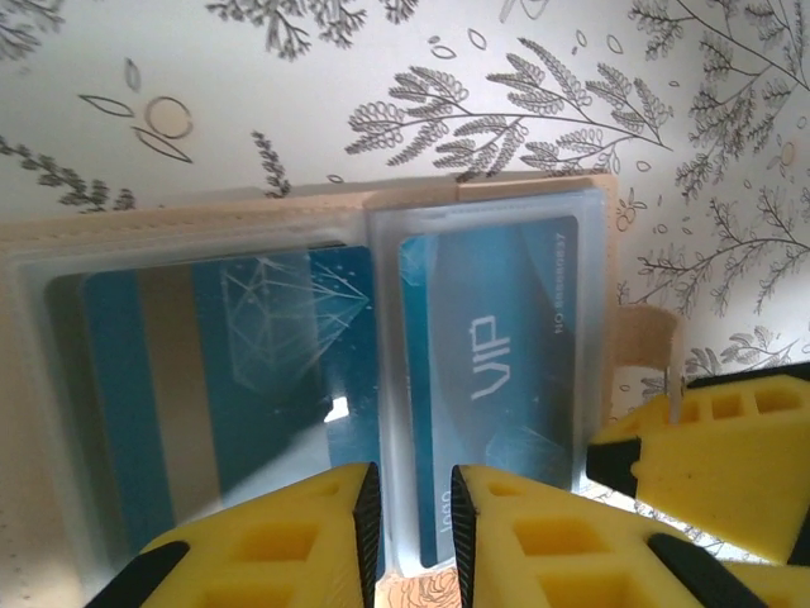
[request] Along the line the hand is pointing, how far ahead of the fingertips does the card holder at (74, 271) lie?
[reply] 0.8 centimetres.
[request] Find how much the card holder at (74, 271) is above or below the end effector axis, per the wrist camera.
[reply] Shift 4.0 centimetres up to line up.
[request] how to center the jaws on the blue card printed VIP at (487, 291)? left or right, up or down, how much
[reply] 1.7 centimetres to the right and 2.3 centimetres up in the tool frame.
